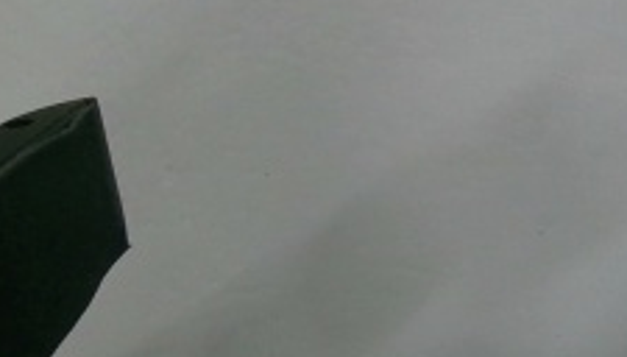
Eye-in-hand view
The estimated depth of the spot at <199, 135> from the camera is 15.6 cm.
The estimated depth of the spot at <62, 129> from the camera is 8.0 cm.
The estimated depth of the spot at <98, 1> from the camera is 17.0 cm.
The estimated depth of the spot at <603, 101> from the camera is 14.8 cm.
